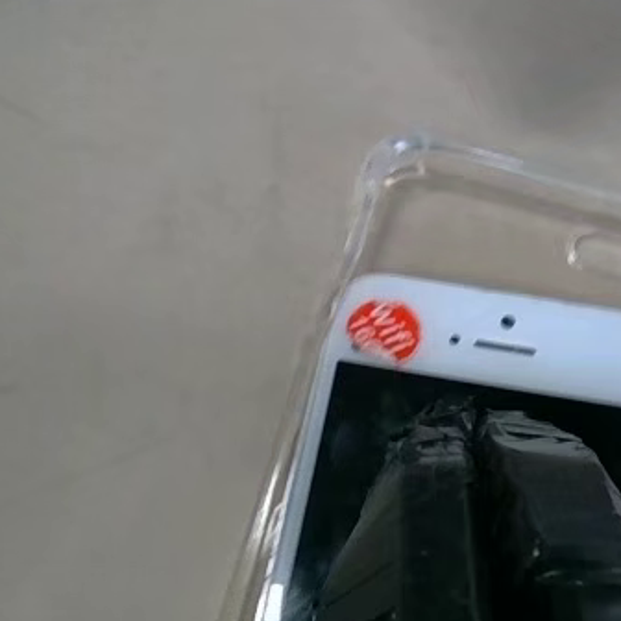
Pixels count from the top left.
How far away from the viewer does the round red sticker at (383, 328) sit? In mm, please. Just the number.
123
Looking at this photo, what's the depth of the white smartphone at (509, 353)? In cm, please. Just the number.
12.0
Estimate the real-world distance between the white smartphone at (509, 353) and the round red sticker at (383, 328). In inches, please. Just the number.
0.8
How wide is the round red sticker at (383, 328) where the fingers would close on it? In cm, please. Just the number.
1.2
